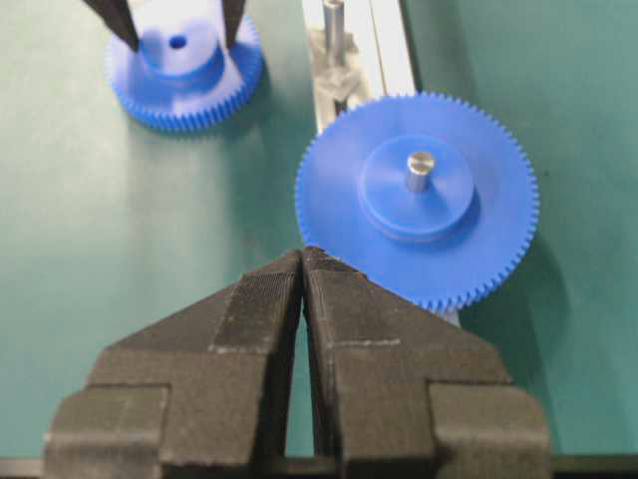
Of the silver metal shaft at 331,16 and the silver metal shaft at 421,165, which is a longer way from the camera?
The silver metal shaft at 331,16 sits farther back.
